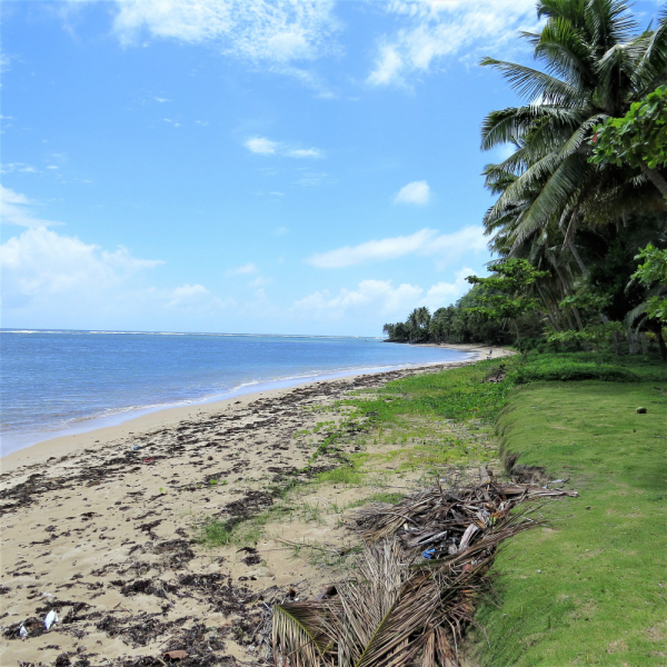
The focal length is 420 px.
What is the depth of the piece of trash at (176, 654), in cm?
333.4
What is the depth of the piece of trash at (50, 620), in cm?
385.8
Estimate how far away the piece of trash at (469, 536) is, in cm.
388.9
